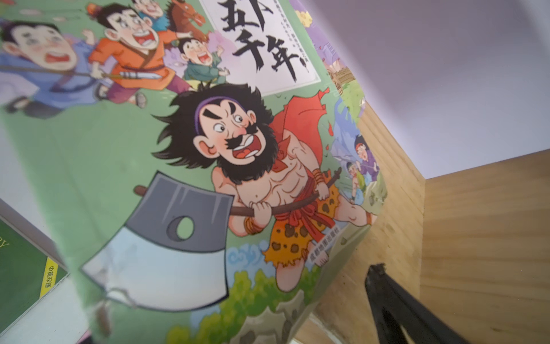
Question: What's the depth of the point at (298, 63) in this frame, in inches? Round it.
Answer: Its depth is about 5 inches.

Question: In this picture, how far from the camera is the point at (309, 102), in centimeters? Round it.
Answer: Roughly 13 centimeters.

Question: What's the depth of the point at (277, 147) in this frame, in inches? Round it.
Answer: Around 4 inches.

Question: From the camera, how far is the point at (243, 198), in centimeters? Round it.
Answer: 9 centimeters from the camera.

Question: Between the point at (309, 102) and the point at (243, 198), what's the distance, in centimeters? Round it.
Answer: Straight line: 8 centimeters.

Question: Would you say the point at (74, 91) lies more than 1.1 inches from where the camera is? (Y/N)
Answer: Y

